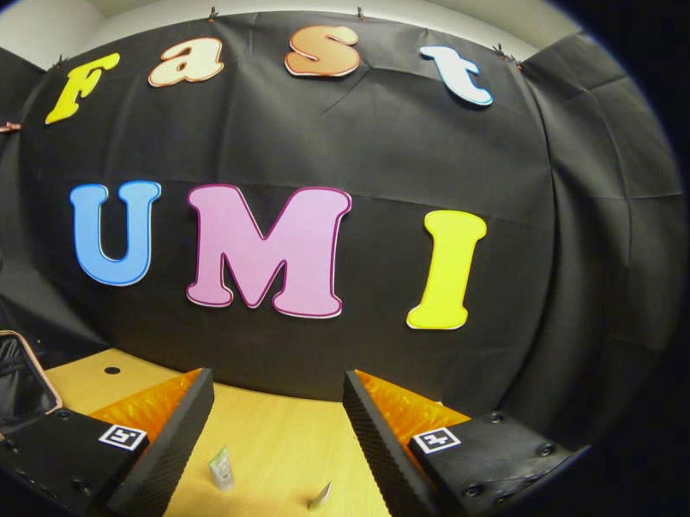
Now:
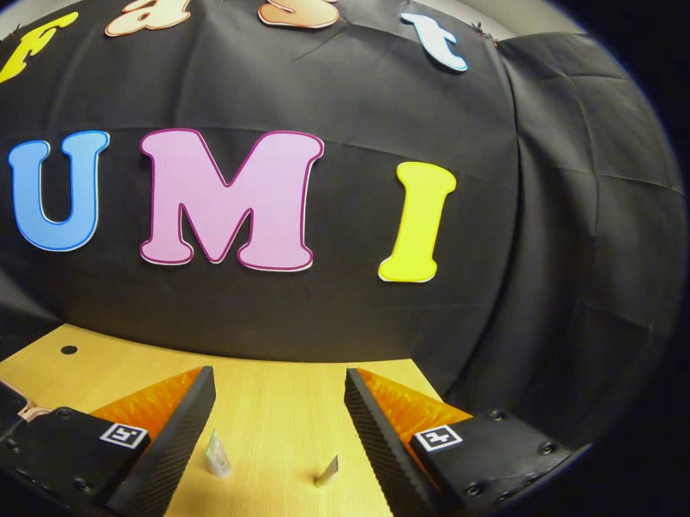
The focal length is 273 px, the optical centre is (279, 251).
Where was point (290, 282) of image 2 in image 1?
[320, 327]
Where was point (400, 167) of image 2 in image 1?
[428, 216]
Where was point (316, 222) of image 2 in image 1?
[346, 272]
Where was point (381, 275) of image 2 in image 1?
[410, 322]
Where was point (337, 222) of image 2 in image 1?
[366, 273]
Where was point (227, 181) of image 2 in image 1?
[264, 234]
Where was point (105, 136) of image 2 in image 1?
[157, 187]
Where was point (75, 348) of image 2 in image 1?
[117, 370]
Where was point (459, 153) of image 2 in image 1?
[488, 196]
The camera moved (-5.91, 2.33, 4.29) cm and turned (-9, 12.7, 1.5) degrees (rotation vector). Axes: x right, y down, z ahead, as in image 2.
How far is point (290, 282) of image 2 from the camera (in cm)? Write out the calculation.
In image 1: (320, 327)
Lens distortion: too large to triangulate
Depth: about 57.2 cm
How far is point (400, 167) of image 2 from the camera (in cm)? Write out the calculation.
In image 1: (428, 216)
Lens distortion: too large to triangulate
Depth: about 50.6 cm
